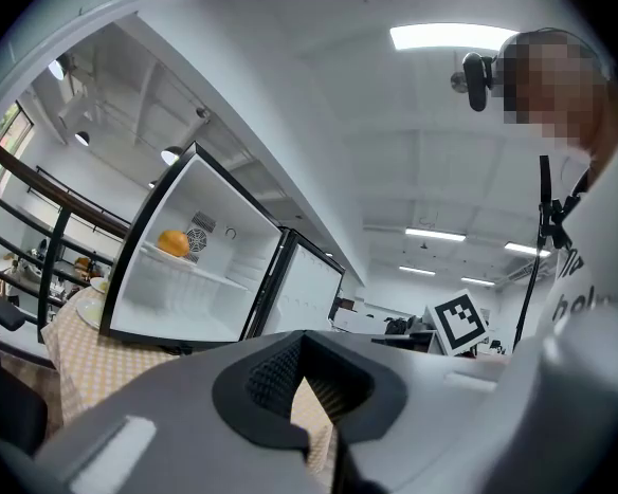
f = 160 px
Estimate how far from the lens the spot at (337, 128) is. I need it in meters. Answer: about 2.418 m
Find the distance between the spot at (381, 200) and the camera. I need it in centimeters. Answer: about 351.5 cm
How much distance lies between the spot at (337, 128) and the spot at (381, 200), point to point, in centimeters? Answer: about 189.3 cm
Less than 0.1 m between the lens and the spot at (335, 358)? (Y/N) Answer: Y
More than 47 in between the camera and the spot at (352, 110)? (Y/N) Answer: Y
